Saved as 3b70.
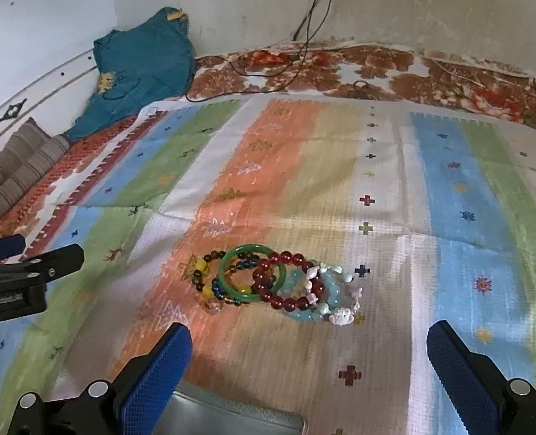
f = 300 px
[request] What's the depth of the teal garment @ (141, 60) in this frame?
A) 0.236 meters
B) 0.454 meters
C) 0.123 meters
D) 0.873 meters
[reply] D
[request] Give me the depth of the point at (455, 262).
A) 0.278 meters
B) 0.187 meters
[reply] A
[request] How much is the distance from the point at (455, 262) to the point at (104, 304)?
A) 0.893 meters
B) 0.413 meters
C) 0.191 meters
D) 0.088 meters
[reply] B
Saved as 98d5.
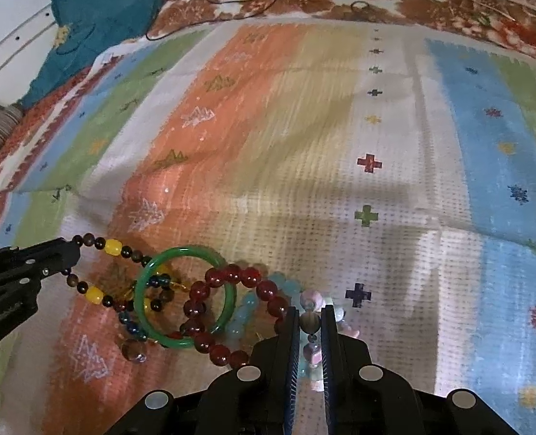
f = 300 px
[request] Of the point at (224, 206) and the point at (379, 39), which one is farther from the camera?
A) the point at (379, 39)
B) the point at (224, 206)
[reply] A
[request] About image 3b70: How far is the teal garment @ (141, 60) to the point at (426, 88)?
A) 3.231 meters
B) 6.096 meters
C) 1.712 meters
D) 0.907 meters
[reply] D
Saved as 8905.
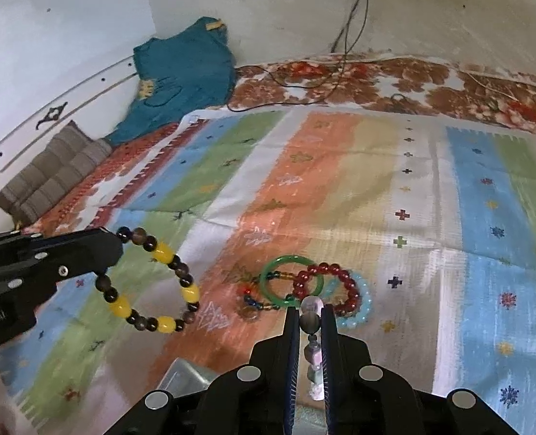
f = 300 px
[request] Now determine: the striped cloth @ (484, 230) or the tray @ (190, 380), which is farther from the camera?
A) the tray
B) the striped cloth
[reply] B
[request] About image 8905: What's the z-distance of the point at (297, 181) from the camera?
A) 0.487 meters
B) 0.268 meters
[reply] A
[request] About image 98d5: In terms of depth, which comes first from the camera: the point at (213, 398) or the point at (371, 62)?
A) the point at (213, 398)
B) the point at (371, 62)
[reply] A
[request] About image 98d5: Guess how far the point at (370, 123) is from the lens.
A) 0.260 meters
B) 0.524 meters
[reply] A
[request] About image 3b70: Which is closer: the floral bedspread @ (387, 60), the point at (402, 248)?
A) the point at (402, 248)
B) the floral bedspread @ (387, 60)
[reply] A
